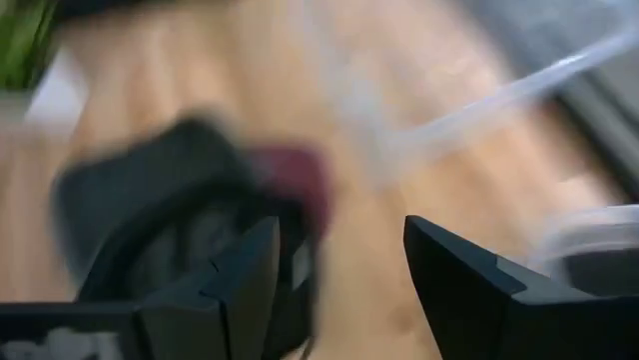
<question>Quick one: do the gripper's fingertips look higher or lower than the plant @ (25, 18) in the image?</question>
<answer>In the image, the gripper's fingertips appear lower than the plant @ (25, 18).</answer>
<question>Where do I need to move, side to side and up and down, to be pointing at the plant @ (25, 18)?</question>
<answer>Shift it 29.3 cm left and 9.3 cm up.</answer>
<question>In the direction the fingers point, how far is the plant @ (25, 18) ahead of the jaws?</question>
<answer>Something like 24.8 cm.</answer>
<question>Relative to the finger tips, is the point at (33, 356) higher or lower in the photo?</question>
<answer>In the photo, the point at (33, 356) appears lower than the finger tips.</answer>
